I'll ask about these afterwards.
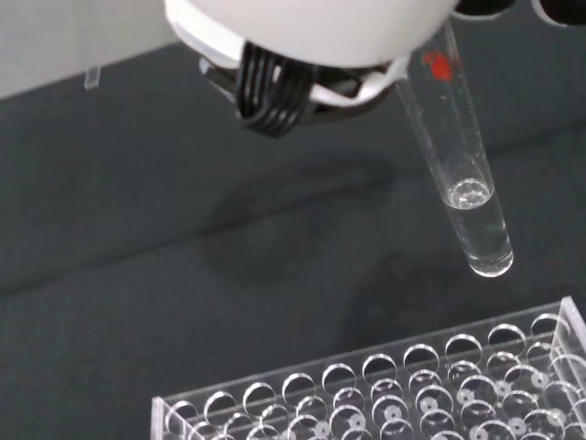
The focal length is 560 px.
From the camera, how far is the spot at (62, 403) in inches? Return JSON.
{"answer_in": 17.4}
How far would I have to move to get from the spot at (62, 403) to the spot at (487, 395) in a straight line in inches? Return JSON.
{"answer_in": 12.5}
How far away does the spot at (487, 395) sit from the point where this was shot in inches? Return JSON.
{"answer_in": 14.3}
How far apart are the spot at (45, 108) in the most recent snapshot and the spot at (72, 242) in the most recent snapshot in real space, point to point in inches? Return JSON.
{"answer_in": 9.9}
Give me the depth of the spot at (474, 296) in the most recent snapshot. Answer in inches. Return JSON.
{"answer_in": 16.4}
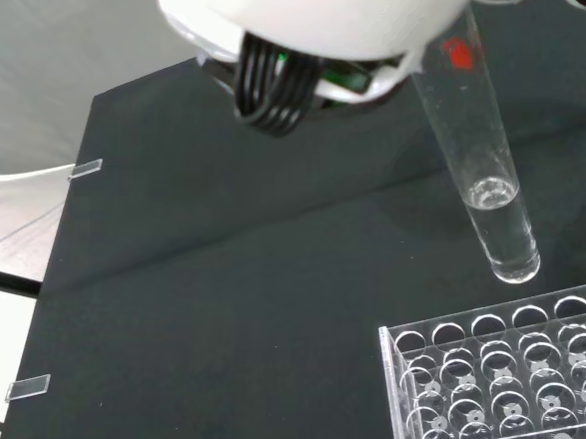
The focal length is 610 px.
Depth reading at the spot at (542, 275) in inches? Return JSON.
{"answer_in": 17.8}
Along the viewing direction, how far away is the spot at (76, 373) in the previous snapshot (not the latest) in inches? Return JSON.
{"answer_in": 17.9}
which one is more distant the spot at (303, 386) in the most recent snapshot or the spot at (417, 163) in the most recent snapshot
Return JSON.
{"answer": "spot at (417, 163) in the most recent snapshot"}
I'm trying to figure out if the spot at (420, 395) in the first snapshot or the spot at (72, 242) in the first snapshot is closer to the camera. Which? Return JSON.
{"answer": "spot at (420, 395) in the first snapshot"}
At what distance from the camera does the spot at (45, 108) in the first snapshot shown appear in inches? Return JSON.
{"answer_in": 28.1}
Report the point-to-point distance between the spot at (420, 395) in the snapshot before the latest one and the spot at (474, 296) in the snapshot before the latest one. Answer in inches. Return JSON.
{"answer_in": 3.5}
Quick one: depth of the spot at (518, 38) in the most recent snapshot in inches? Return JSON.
{"answer_in": 24.2}
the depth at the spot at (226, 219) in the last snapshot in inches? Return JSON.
{"answer_in": 24.1}
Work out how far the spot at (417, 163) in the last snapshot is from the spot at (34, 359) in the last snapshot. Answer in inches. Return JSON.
{"answer_in": 16.1}
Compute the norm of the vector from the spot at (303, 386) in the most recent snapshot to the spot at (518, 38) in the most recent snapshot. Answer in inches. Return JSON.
{"answer_in": 16.1}
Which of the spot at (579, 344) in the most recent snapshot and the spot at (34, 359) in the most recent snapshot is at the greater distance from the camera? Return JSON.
{"answer": "spot at (34, 359) in the most recent snapshot"}
